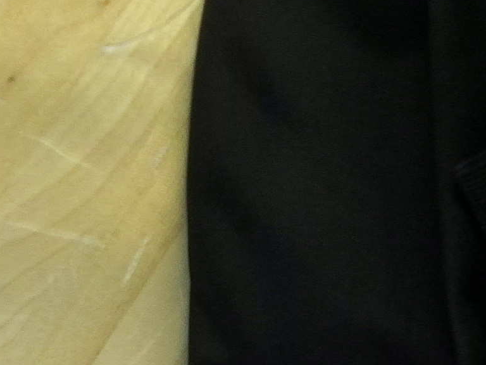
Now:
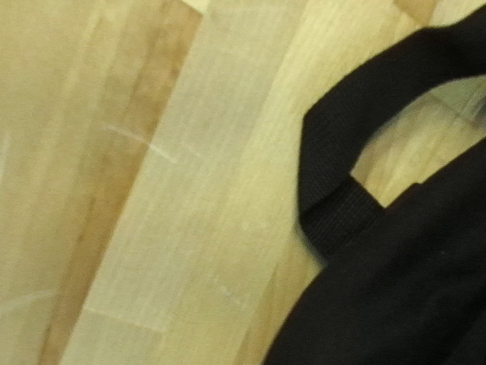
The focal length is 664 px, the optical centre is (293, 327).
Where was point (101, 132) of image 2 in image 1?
out of view
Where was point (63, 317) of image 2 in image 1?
out of view
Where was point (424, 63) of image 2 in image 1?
out of view
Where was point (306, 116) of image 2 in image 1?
out of view
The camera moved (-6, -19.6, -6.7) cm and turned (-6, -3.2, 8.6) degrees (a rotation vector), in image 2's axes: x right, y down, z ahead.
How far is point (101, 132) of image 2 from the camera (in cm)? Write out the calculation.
Match in image 1: out of view, so can't triangulate
Depth by eye ≈ 19.3 cm
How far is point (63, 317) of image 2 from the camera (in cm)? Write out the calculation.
Match in image 1: out of view, so can't triangulate
Depth by eye ≈ 20.5 cm
